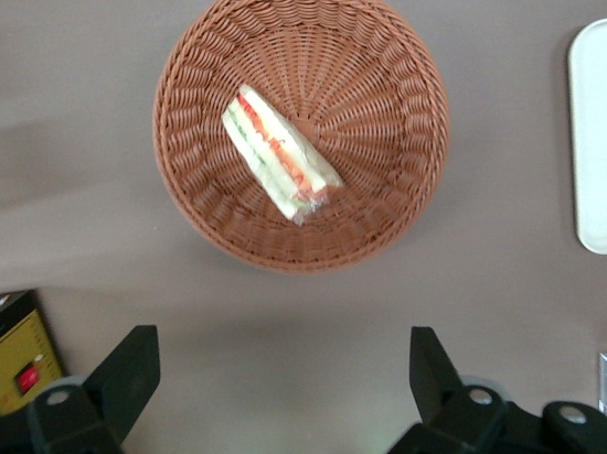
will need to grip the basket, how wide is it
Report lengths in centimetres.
28.8 centimeters wide.
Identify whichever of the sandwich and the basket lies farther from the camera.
The basket is more distant.
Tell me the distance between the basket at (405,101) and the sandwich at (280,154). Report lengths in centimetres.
Around 15.3 centimeters.
